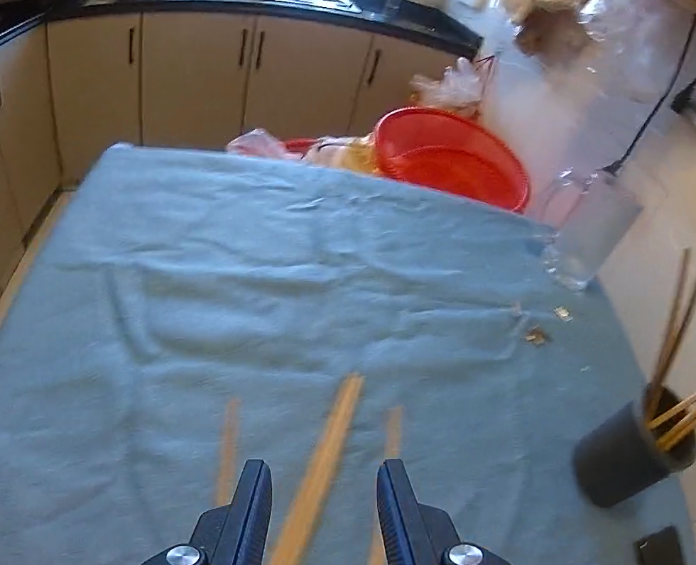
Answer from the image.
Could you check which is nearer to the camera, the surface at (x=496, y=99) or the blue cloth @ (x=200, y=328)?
blue cloth @ (x=200, y=328)

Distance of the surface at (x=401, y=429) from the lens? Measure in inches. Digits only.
12.7

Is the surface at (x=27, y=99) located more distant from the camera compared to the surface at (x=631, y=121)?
yep

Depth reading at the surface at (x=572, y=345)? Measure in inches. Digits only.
17.9

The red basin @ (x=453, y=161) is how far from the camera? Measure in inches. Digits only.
38.8

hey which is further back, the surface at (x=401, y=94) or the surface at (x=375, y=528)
surface at (x=401, y=94)

